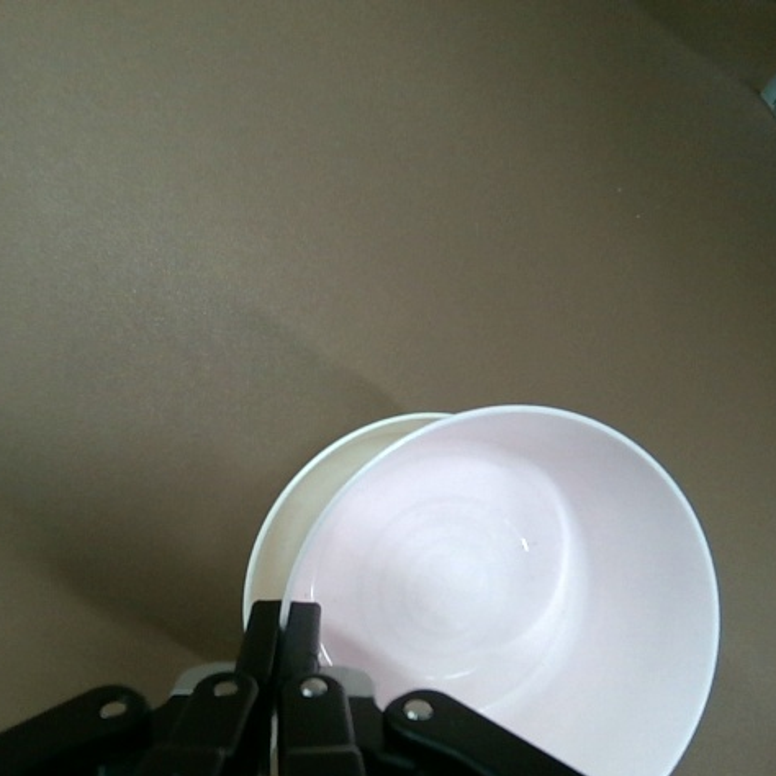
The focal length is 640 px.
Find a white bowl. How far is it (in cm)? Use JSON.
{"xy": [513, 563], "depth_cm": 20.1}
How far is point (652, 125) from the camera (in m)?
0.27
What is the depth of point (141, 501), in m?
0.23
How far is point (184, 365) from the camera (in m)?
0.23
